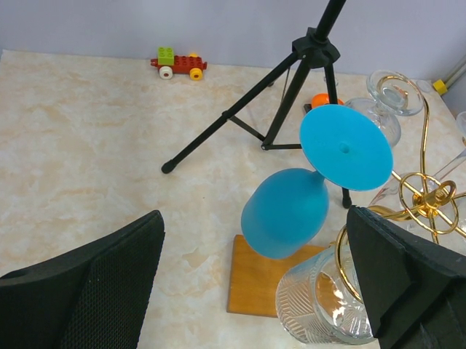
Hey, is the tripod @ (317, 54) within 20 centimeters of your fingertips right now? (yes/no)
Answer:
no
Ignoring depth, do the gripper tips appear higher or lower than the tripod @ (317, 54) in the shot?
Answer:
lower
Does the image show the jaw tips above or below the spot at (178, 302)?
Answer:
above
